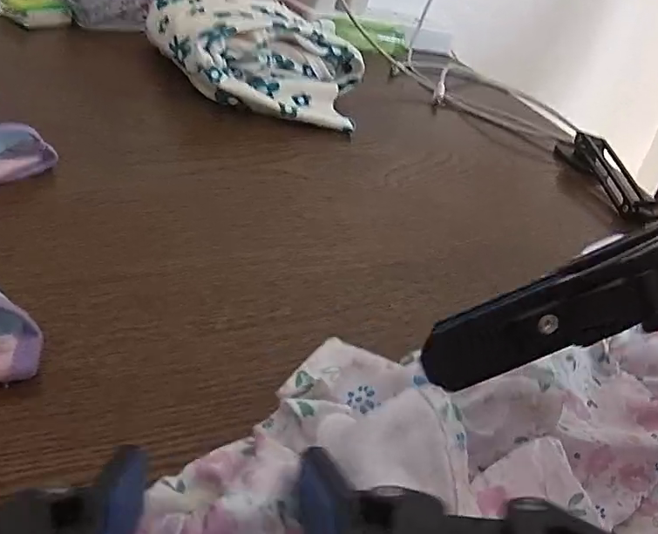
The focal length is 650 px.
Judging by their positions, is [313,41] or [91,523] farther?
[313,41]

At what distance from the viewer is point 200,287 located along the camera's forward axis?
27.9 cm

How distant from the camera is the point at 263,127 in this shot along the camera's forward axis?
438 millimetres

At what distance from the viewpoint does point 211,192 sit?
13.70 inches

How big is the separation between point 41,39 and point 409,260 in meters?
0.373

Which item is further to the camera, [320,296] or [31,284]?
[320,296]

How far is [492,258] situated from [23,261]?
25.6cm

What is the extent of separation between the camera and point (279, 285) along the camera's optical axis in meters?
0.296

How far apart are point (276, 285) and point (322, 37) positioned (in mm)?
258

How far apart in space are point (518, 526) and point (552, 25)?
0.997 m

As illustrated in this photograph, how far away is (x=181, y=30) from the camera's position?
0.454 meters

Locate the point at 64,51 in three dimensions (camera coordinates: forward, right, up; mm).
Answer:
(478, -210, 180)

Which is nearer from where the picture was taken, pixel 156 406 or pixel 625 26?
pixel 156 406

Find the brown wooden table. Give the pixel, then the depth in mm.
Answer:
(225, 219), 329 mm

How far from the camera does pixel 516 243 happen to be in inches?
15.80

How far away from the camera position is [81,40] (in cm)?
51.1

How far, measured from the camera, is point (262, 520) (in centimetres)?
14.7

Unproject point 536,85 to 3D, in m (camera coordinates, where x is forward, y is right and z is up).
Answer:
(0.993, 0.343, 0.294)
